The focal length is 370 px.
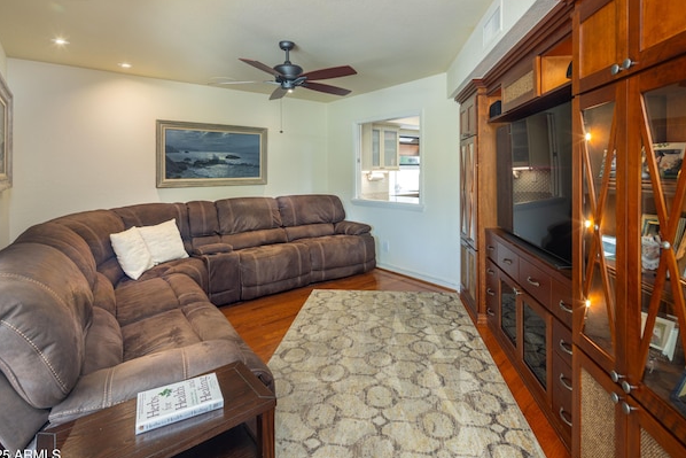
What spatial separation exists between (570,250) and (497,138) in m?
1.53

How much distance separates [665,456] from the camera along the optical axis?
1.03 m

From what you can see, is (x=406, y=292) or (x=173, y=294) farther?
(x=406, y=292)

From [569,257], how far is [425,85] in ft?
10.8

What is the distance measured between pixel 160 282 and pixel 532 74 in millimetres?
3108

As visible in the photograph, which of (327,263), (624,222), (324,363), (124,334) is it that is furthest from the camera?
(327,263)

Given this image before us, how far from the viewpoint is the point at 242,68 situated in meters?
4.08

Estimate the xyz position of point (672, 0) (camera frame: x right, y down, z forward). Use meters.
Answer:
(0.90, -0.62, 1.01)

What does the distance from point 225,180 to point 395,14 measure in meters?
3.19

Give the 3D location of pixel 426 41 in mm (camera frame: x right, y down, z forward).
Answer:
(758, -1700, 3377)

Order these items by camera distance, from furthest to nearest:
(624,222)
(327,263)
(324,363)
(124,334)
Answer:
(327,263), (324,363), (124,334), (624,222)

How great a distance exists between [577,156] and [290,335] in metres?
2.47

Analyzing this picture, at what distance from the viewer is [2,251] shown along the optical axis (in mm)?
1663

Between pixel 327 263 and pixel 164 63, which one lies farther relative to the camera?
pixel 327 263

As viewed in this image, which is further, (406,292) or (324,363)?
(406,292)

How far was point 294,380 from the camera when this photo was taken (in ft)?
7.95

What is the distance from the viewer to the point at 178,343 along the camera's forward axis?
1.94 metres

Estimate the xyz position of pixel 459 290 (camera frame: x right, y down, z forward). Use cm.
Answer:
(135, 72, 428)

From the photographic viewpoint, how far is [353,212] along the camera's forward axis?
5.81 m

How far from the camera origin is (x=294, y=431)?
1935 millimetres

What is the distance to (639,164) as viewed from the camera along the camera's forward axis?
44.3 inches

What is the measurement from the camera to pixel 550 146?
2.16 meters

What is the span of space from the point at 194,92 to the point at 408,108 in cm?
276
